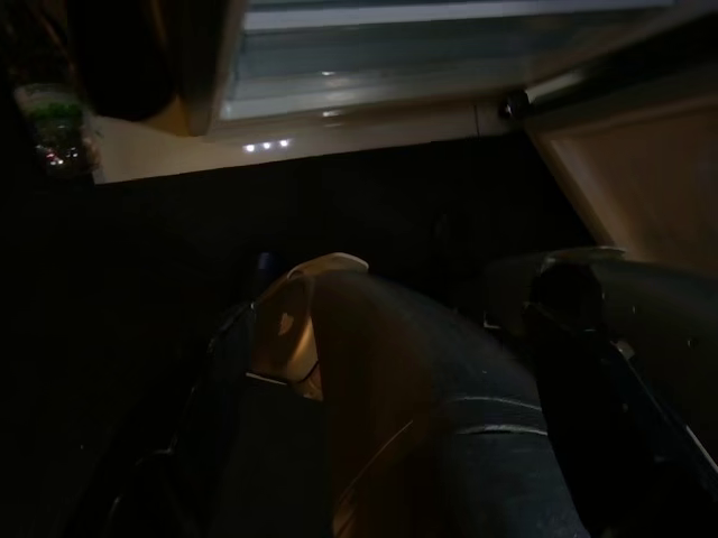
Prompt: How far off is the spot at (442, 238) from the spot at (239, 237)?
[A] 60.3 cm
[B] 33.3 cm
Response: [B] 33.3 cm

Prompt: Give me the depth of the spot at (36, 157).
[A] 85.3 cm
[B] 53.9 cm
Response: [B] 53.9 cm

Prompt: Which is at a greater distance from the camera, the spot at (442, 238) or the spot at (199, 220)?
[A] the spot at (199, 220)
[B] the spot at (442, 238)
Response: [B] the spot at (442, 238)

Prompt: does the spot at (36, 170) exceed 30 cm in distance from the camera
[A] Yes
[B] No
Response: [A] Yes

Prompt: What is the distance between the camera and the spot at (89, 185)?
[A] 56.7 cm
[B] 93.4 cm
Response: [A] 56.7 cm

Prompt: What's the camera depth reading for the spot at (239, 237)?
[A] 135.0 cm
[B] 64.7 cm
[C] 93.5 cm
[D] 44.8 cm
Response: [B] 64.7 cm

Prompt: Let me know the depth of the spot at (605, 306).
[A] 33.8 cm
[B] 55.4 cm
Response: [A] 33.8 cm

